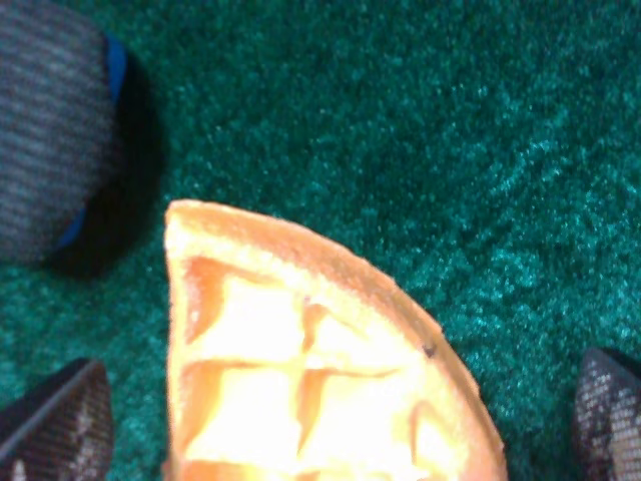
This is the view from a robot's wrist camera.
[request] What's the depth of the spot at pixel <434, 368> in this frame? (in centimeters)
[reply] Maybe 12.5 centimeters.
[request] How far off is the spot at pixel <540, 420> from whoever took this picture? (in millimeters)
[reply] It's roughly 165 millimeters from the lens.
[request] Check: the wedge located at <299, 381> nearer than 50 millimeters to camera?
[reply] nope
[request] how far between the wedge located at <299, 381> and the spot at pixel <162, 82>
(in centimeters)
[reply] Straight line: 8.0 centimeters.
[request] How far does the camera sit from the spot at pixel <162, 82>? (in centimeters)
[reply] Maybe 15.0 centimeters.
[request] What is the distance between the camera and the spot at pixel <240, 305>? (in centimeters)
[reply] It's roughly 12.7 centimeters from the lens.
